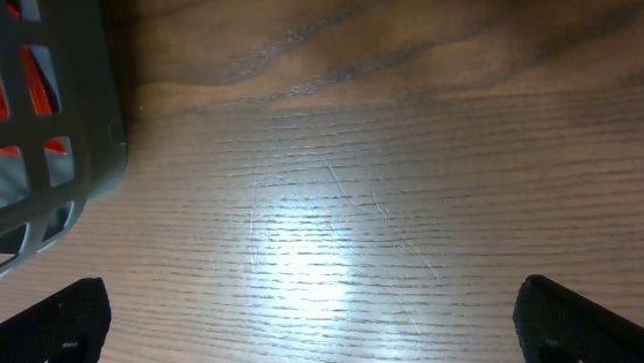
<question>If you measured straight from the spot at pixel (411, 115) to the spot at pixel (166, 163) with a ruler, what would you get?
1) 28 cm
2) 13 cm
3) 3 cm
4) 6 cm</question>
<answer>2</answer>
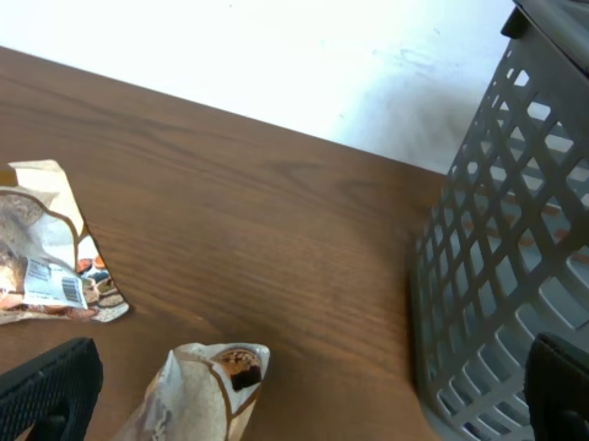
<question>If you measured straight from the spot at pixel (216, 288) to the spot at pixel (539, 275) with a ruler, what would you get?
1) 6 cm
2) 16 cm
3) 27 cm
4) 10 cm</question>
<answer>3</answer>
